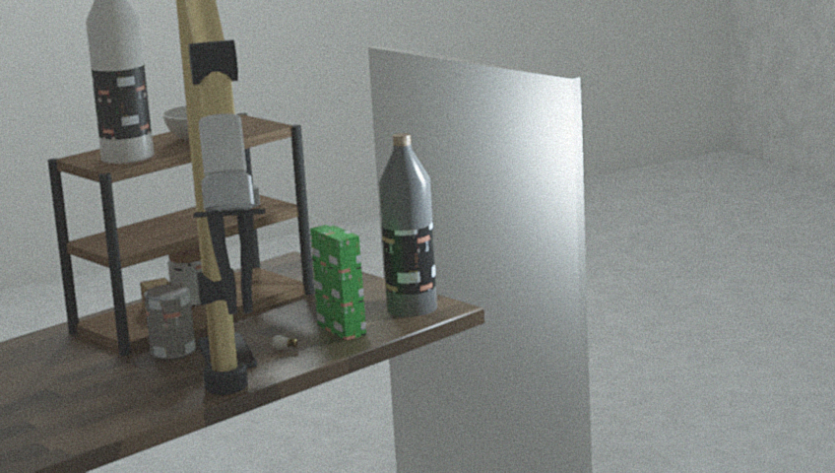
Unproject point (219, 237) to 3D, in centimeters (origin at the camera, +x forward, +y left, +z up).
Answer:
(214.1, 24.2, -0.2)

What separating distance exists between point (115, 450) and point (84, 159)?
0.59 m

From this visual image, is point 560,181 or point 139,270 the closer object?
point 560,181

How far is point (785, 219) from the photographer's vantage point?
19.966ft

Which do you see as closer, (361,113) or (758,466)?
(758,466)

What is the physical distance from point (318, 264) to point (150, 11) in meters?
3.07

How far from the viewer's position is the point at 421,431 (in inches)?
143.23

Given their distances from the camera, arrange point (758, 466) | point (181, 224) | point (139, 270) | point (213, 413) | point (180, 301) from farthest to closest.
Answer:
point (139, 270) > point (758, 466) > point (181, 224) > point (180, 301) > point (213, 413)

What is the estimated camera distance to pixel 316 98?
20.251ft

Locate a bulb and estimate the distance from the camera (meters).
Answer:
[283,342], 2.888 meters

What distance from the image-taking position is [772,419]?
4.45 m

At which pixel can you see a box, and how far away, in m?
(338, 281), 2.904 m

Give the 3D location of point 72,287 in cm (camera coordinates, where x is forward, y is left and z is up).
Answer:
(300.8, 59.2, -8.7)

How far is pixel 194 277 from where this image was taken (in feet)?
10.04

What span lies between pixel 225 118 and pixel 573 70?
14.974ft

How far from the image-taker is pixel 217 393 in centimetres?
272.1

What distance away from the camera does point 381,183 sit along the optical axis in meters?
2.97

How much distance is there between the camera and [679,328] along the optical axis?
5.12 meters

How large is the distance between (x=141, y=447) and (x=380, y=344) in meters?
0.48
